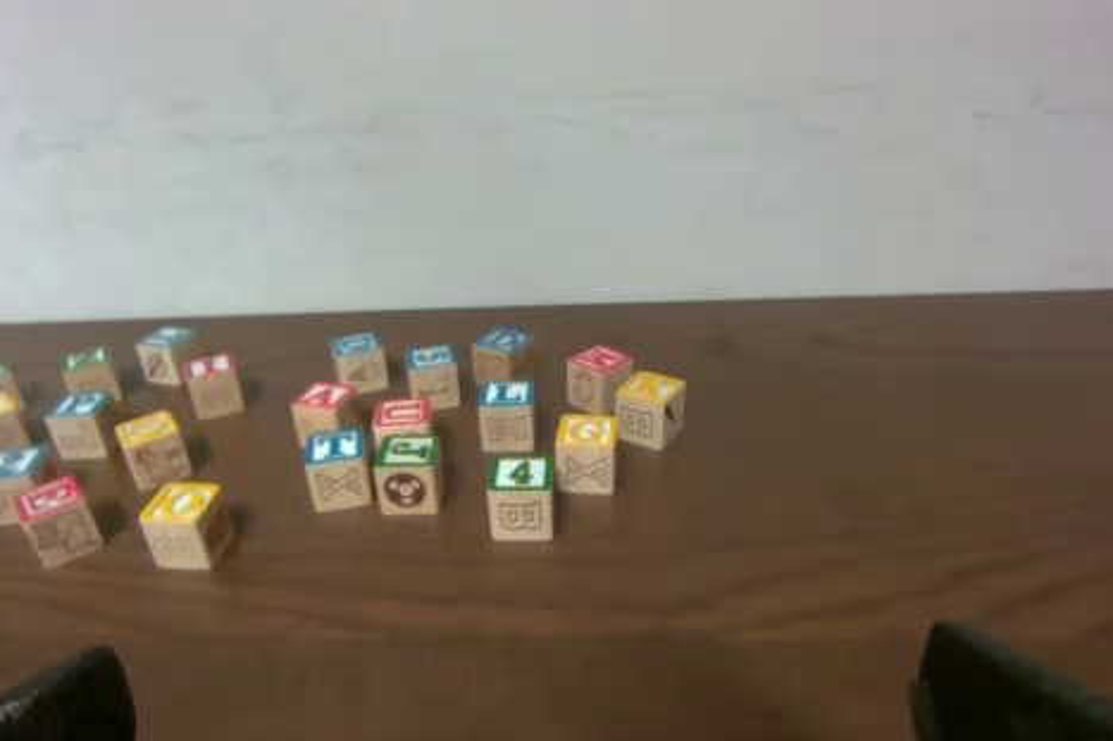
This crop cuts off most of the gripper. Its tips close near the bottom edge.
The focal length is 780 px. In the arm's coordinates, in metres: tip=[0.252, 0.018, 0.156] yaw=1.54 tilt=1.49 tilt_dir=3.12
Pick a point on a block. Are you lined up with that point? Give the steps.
Block: pixel (184, 520)
Spot straight below the gripper: below the picture
Offset right in the picture ≈ -0.160 m
Offset up in the picture ≈ 0.221 m
Picture right, in the arm's axes = (cos(yaw), sin(yaw)) = (cos(1.54), sin(1.54)) = (0.031, 1.000)
Picture up, in the arm's axes = (-sin(yaw), cos(yaw)) = (-1.000, 0.031)
Move = offset right × picture right + offset up × picture up = -0.160 × (0.031, 1.000) + 0.221 × (-1.000, 0.031) = (-0.226, -0.153) m
New position = tip + move = (0.252, 0.018) + (-0.226, -0.153) = (0.026, -0.135) m
Length of the move = √((-0.226)² + (-0.153)²) = 0.273 m
Lined up (within 0.02 m)? 0.273 ≥ 0.02, so no
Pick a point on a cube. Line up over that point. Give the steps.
Cube: pixel (649, 396)
Spot straight below the gripper: below the picture
Offset right in the picture ≈ 0.066 m
Offset up in the picture ≈ 0.314 m
Picture right, in the arm's axes = (cos(yaw), sin(yaw)) = (cos(1.54), sin(1.54)) = (0.031, 1.000)
Picture up, in the arm's axes = (-sin(yaw), cos(yaw)) = (-1.000, 0.031)
Move = offset right × picture right + offset up × picture up = 0.066 × (0.031, 1.000) + 0.314 × (-1.000, 0.031) = (-0.312, 0.076) m
New position = tip + move = (0.252, 0.018) + (-0.312, 0.076) = (-0.060, 0.094) m
Length of the move = √((-0.312)² + 0.076²) = 0.321 m
Lined up before the move (within 0.02 m)? 0.321 ≥ 0.02, so no
